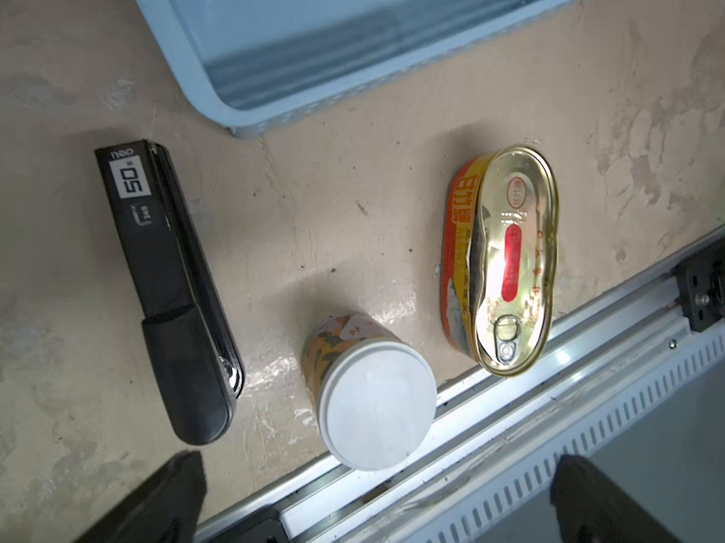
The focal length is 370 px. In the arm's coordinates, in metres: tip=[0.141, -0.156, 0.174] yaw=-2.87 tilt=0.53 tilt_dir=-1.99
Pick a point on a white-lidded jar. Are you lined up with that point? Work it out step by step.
White-lidded jar: pixel (371, 381)
Going straight down, the gripper lands at: (298, 328)
Error right in the image ≈ 0.027 m
Error up in the image ≈ -0.012 m
Image right, in the arm's axes = (cos(yaw), sin(yaw)) = (cos(-2.87), sin(-2.87)) = (-0.963, -0.268)
Image up, in the arm's axes = (-sin(yaw), cos(yaw)) = (0.268, -0.963)
Move = error right × image right + error up × image up = 0.027 × (-0.963, -0.268) + (-0.012) × (0.268, -0.963) = (-0.029, 0.004) m
New position = tip + move = (0.141, -0.156) + (-0.029, 0.004) = (0.112, -0.152) m
Length of the move = √((-0.029)² + 0.004²) = 0.029 m
Lined up (within 0.02 m)? 0.029 ≥ 0.02, so no
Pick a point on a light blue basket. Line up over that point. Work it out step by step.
Light blue basket: pixel (290, 25)
Going straight down, the gripper lands at: (298, 328)
Error right in the image ≈ -0.002 m
Error up in the image ≈ 0.178 m
Image right, in the arm's axes = (cos(yaw), sin(yaw)) = (cos(-2.87), sin(-2.87)) = (-0.963, -0.268)
Image up, in the arm's axes = (-sin(yaw), cos(yaw)) = (0.268, -0.963)
Move = error right × image right + error up × image up = -0.002 × (-0.963, -0.268) + 0.178 × (0.268, -0.963) = (0.050, -0.171) m
New position = tip + move = (0.141, -0.156) + (0.050, -0.171) = (0.191, -0.327) m
Length of the move = √(0.050² + (-0.171)²) = 0.178 m
Lined up before the move (within 0.02 m)? 0.178 ≥ 0.02, so no
